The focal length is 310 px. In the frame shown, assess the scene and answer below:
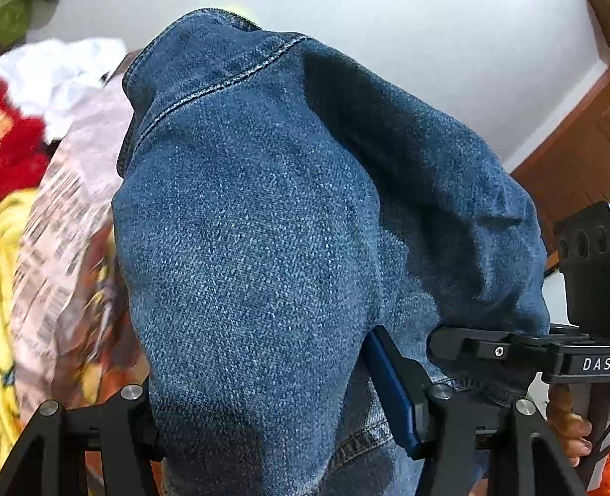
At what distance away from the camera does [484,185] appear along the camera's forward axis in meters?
0.114

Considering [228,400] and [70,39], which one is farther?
[70,39]

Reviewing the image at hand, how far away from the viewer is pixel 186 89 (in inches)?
3.66

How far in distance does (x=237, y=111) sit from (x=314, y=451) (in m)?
0.114

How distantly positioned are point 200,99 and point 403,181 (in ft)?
0.283

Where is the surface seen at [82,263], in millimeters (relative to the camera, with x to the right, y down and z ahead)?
(-229, 15, 253)

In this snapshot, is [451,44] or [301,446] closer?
[301,446]

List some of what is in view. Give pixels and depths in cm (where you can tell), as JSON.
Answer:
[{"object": "dark blue denim garment", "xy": [267, 233], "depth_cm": 8.8}, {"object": "wooden door", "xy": [608, 134]}]

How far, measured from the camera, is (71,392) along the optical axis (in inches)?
8.18

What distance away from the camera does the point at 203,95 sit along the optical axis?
0.093 metres

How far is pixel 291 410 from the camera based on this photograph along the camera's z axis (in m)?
0.079

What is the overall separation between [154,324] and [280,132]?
0.240ft

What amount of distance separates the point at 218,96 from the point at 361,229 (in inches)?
2.72

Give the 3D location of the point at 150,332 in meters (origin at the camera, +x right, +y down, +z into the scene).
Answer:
(-0.044, 0.024, 0.076)

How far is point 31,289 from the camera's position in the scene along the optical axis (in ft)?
0.653

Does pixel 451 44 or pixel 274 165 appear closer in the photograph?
pixel 274 165

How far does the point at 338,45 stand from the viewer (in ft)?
4.032

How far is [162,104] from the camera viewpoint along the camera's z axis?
93 mm
